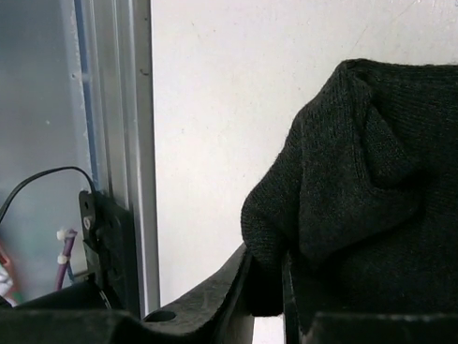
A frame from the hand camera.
<question>Relative to my gripper, is the soft black fabric sock on the left or the right?</question>
<answer>right</answer>
